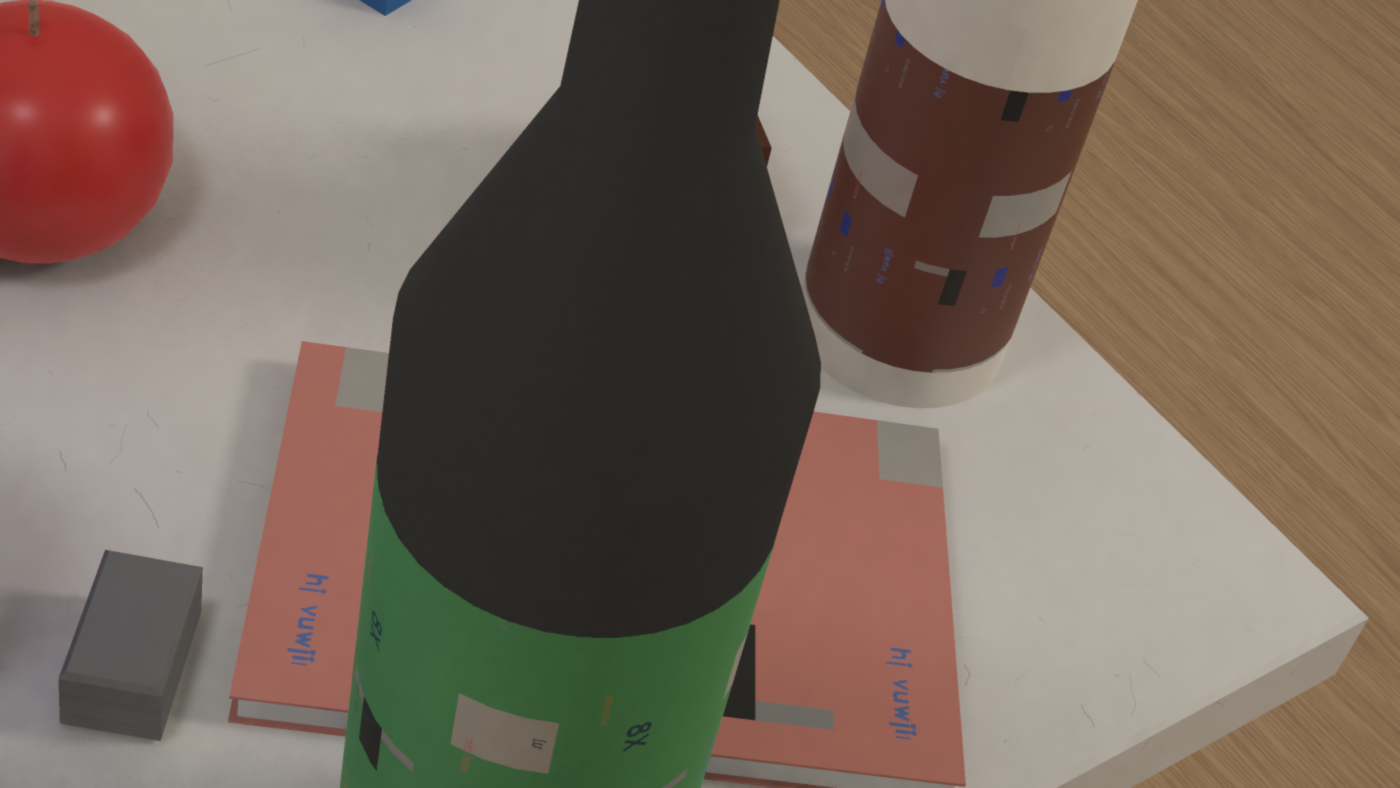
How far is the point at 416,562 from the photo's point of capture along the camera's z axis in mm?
409

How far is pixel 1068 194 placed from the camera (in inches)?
77.93

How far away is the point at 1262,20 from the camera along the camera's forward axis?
7.300 ft

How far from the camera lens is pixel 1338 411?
1.843 m

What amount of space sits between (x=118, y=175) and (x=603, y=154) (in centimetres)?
30.2

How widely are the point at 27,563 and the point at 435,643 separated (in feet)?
0.671

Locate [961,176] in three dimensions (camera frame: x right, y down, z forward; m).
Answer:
(0.070, -0.058, 0.616)

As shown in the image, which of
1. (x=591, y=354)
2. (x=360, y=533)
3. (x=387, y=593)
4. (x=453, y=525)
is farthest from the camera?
(x=360, y=533)

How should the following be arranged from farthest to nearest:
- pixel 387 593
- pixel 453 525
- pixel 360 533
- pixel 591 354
pixel 360 533 > pixel 387 593 > pixel 453 525 > pixel 591 354

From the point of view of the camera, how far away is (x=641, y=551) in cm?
38.8

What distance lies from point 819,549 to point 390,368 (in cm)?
23.8

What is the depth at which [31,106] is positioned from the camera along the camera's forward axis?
0.609 m

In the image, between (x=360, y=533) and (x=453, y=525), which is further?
(x=360, y=533)

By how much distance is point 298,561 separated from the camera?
58.3 centimetres

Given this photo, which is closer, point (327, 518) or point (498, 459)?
point (498, 459)

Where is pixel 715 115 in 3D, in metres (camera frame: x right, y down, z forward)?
(0.002, -0.043, 0.352)

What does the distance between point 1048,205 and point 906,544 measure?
0.102 metres

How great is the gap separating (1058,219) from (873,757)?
4.678ft

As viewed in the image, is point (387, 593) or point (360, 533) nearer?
point (387, 593)

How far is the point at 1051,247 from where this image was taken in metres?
1.925

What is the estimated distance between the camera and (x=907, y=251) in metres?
0.638

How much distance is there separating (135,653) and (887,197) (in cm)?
23.5

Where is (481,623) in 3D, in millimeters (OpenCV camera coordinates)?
(-39, 40, 406)
